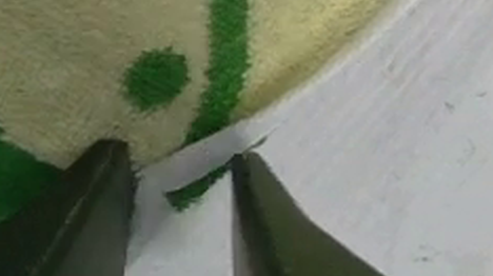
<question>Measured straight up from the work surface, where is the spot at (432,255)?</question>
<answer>0.0cm</answer>
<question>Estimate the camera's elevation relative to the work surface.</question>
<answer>12.0cm</answer>
